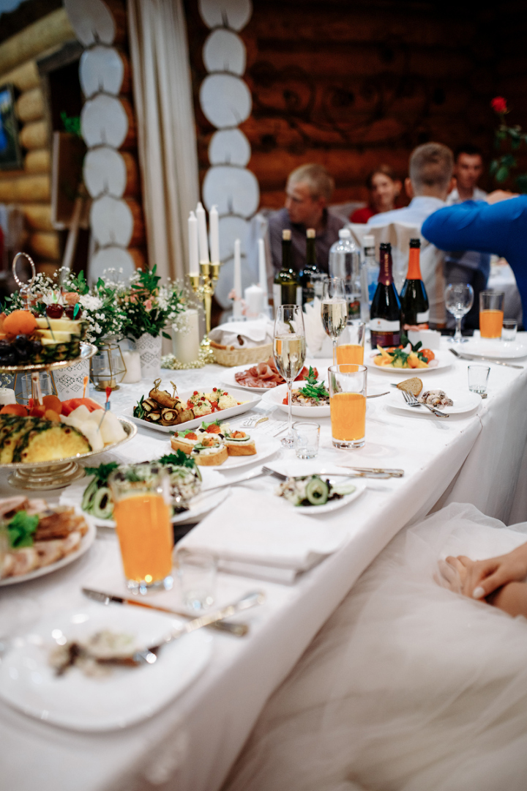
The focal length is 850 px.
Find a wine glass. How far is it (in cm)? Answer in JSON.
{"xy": [288, 352], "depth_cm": 135.4}
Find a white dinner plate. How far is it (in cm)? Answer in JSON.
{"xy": [178, 519], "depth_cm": 109.3}
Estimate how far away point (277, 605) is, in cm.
94.5
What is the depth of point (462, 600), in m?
1.136
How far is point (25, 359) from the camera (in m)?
1.234
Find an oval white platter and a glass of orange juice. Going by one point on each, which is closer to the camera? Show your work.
Oval white platter: at (205, 417), depth ≈ 142.7 cm
Glass of orange juice: at (143, 525), depth ≈ 96.4 cm
Compare the depths: 96.4 < 142.7
Answer: glass of orange juice
